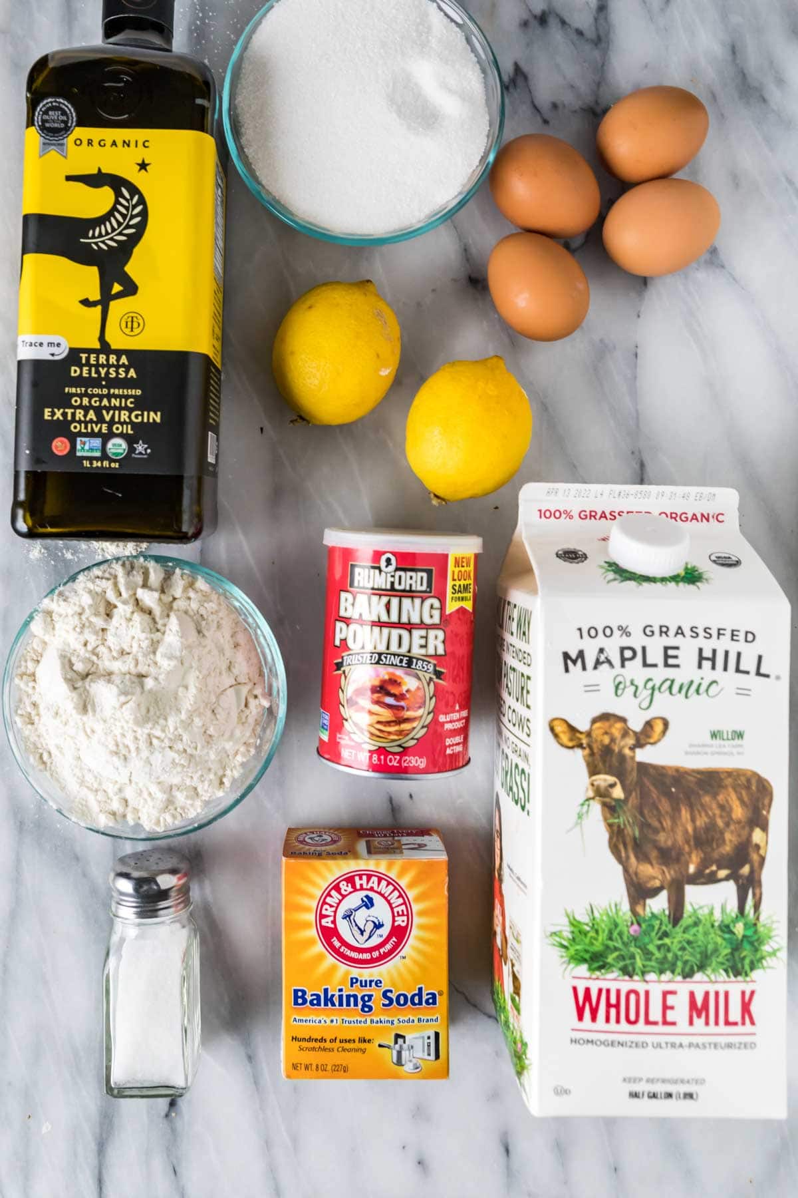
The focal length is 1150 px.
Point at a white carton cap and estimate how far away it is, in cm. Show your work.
Position in the image: (650, 545)
Endpoints: (610, 536), (688, 554)
Size in the image = √((688 - 610)² + (554 - 536)²) = 80 px
Real size ≈ 3.2 cm
Depth = focal length × real size / size in the image = 1150 × 3.2 / 80 = 46.0 cm
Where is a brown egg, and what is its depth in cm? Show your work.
Position in the image: (661, 227)
Endpoints: (606, 248), (717, 203)
Size in the image = √((717 - 606)² + (248 - 203)²) = 120 px
Real size ≈ 5.3 cm
Depth = focal length × real size / size in the image = 1150 × 5.3 / 120 = 50.8 cm
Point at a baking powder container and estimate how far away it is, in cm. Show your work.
Position in the image: (398, 651)
Endpoints: (393, 775), (402, 531)
Size in the image = √((402 - 393)² + (775 - 531)²) = 244 px
Real size ≈ 10.5 cm
Depth = focal length × real size / size in the image = 1150 × 10.5 / 244 = 49.5 cm
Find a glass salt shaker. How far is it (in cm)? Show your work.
Position in the image: (151, 978)
Endpoints: (146, 1097), (153, 848)
Size in the image = √((153 - 146)² + (1097 - 848)²) = 249 px
Real size ≈ 11.3 cm
Depth = focal length × real size / size in the image = 1150 × 11.3 / 249 = 52.2 cm
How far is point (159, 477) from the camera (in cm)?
48.7
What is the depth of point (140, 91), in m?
0.479
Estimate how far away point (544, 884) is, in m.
0.459
